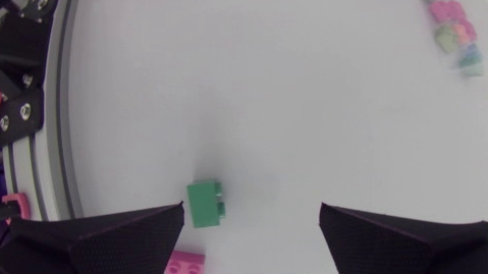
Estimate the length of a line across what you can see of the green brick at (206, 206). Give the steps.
Real span: about 3.5 cm
Edge pixels: (203, 179), (210, 227)
Span in pixels = sqrt((210 - 203)^2 + (227 - 179)^2) = 49 px
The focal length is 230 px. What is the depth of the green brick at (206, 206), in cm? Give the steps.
Depth = focal length * real span / span in pixels = 230 * 3.5 / 49 = 16.4 cm
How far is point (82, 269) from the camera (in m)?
0.037
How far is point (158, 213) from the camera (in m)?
0.079
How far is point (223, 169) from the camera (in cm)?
19.0
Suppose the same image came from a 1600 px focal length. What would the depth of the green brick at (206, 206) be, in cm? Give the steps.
Depth = focal length * real span / span in pixels = 1600 * 3.5 / 49 = 114.3 cm
